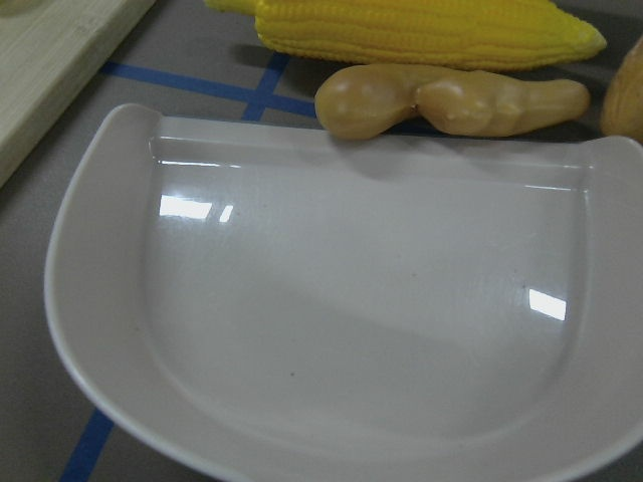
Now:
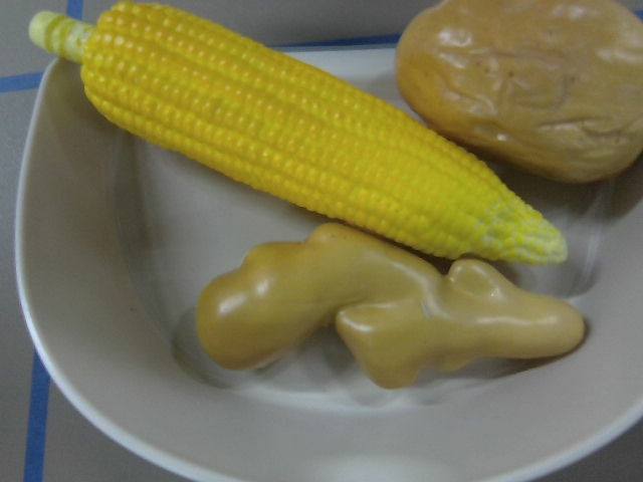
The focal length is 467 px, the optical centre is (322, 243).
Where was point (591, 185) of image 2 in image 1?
out of view
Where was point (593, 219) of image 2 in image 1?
out of view
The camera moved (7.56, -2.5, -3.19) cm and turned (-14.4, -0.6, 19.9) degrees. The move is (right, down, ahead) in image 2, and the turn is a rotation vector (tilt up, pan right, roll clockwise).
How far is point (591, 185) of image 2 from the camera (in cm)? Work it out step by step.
Same point in image 1: out of view, so can't triangulate
Depth by eye ≈ 17.6 cm
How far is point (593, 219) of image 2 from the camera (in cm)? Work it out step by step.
Same point in image 1: out of view, so can't triangulate
Depth by eye ≈ 17.5 cm
